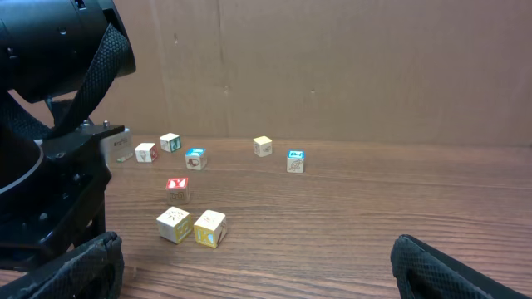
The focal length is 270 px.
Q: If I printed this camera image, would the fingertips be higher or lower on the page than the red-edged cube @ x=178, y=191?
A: In the camera image, the fingertips appear lower than the red-edged cube @ x=178, y=191.
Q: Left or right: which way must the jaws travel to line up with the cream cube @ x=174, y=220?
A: Left, I think.
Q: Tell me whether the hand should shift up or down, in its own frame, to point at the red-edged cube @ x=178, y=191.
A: It's down.
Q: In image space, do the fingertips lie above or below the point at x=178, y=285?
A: In the photo, the fingertips are above the point at x=178, y=285.
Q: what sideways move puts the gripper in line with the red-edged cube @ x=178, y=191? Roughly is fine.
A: 5 inches to the left, roughly.
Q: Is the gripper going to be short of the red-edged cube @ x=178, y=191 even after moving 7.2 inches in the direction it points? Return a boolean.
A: True
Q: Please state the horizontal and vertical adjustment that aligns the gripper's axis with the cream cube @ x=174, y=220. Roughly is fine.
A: It's 4 inches to the left and 6 inches down.
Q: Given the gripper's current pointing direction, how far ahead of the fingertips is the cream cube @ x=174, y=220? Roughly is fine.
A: Something like 8 inches.
